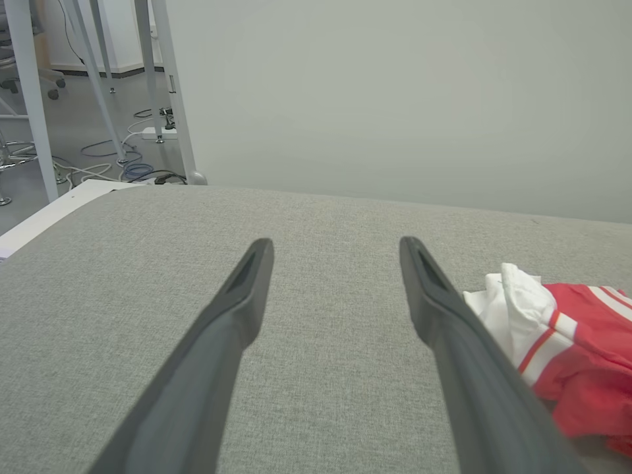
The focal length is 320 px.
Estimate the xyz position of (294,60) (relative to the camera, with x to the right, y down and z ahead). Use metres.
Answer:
(-0.040, -0.326, 0.580)

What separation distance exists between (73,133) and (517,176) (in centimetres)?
201.0

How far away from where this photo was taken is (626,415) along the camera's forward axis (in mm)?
161

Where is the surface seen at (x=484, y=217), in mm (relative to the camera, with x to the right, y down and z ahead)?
(232, -27, 433)

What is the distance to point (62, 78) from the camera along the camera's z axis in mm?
2306

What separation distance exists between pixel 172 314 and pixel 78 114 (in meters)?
2.241

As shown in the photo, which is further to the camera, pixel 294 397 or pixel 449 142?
pixel 449 142

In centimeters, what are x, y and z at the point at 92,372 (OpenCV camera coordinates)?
(-16.2, 9.9, 23.5)

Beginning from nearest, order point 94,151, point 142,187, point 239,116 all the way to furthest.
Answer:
point 142,187
point 239,116
point 94,151

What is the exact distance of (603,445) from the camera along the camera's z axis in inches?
7.68

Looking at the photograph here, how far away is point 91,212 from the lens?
42.7cm

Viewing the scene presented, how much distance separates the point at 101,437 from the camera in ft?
0.664

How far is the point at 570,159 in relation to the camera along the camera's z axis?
591 millimetres

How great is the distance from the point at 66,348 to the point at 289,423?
18.5 centimetres

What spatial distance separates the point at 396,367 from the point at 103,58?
3021 mm

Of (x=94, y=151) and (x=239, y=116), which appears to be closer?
(x=239, y=116)

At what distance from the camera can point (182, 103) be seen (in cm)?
67.2

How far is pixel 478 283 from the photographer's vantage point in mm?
312

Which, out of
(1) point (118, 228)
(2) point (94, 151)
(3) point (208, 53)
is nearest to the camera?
(1) point (118, 228)

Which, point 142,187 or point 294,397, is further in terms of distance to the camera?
point 142,187

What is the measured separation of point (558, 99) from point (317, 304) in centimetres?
57.6

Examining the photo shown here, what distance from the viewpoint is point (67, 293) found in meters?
0.297

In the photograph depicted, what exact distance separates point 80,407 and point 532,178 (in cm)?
76.0
